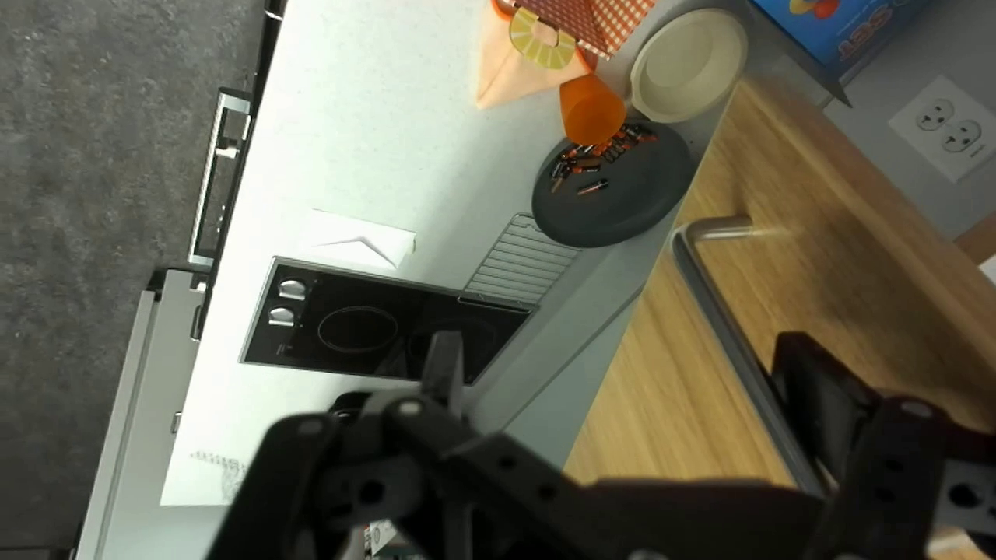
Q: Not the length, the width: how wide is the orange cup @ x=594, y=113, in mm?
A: 81 millimetres
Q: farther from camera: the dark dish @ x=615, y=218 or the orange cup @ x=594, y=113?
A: the dark dish
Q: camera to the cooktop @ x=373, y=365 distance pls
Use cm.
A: 120.4 centimetres
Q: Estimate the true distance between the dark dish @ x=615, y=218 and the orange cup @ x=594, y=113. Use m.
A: 0.275 metres
